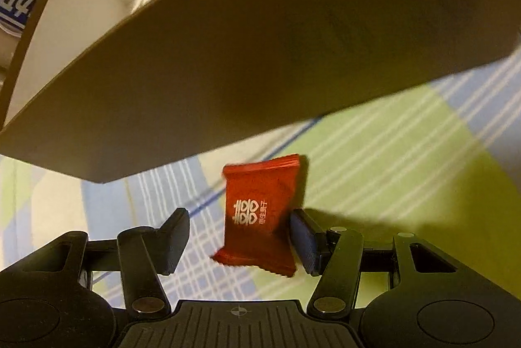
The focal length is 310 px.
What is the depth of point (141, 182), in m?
0.24
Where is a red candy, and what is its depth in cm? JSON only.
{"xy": [260, 190], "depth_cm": 17.3}
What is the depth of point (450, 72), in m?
0.14
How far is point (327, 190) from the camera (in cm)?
16.4
